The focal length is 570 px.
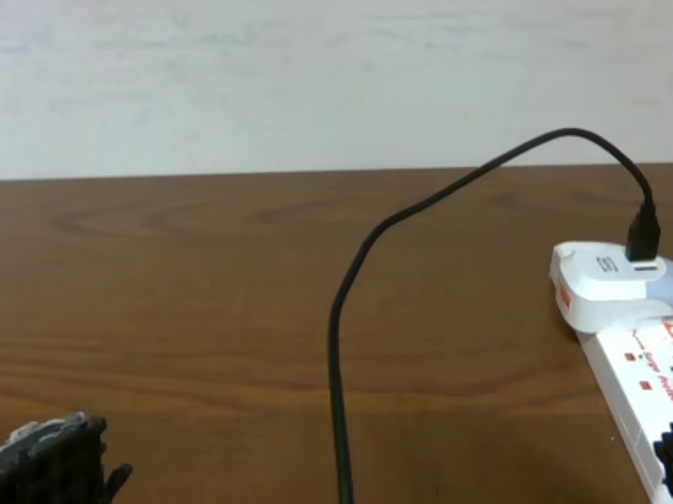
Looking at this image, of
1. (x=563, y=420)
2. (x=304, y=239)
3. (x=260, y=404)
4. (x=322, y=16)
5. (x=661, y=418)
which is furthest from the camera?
(x=322, y=16)

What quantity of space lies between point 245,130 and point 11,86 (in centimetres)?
24.2

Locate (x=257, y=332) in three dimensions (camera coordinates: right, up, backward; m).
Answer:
(-0.052, -0.055, -0.389)

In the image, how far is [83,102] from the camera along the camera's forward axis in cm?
61.2

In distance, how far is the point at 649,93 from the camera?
0.55 meters

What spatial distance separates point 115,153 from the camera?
639mm

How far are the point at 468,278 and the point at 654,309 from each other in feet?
0.44

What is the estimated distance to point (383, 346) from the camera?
364 millimetres

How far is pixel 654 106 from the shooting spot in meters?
0.55

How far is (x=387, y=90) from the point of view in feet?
1.88

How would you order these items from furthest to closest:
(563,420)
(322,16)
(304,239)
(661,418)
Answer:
(322,16) > (304,239) > (563,420) > (661,418)

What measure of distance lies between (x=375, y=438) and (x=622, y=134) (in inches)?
17.42

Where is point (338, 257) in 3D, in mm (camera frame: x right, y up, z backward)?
(2, -4, -460)

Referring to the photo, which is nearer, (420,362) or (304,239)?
(420,362)

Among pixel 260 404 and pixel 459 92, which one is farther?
pixel 459 92

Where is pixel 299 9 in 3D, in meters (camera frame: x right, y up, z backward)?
(-0.034, 0.230, -0.545)

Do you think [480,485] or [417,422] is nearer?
[480,485]

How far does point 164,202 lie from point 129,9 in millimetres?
187

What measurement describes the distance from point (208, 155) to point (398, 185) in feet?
0.70

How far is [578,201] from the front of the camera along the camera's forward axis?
0.52 meters

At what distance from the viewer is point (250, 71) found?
1.898 ft

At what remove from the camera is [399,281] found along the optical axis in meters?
0.42

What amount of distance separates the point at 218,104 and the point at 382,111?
0.17 metres
